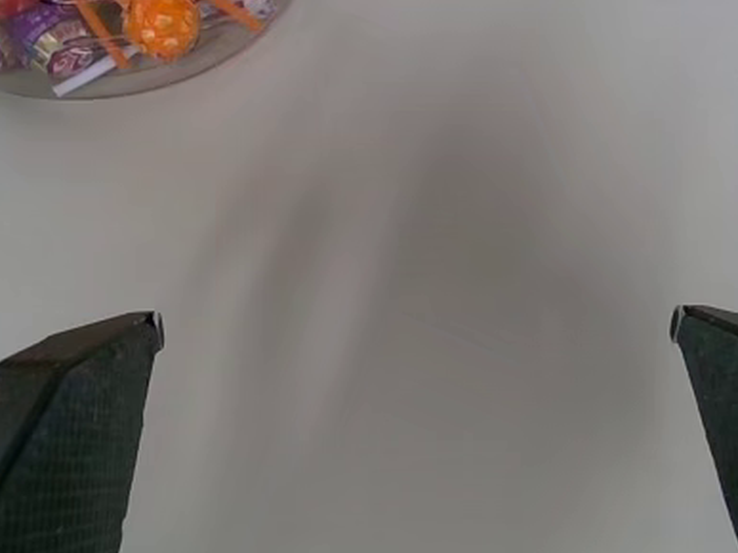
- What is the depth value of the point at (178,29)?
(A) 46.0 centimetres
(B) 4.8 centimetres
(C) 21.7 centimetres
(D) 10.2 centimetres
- (C) 21.7 centimetres
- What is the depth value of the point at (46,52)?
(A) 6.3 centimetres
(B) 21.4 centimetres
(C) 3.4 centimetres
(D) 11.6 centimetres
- (B) 21.4 centimetres
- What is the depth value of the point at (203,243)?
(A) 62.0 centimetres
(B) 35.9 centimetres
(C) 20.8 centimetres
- (C) 20.8 centimetres
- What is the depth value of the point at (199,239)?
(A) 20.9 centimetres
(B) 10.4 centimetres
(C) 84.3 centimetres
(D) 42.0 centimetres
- (A) 20.9 centimetres
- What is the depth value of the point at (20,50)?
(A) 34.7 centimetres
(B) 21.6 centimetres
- (B) 21.6 centimetres
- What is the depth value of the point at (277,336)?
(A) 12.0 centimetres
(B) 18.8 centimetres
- (B) 18.8 centimetres
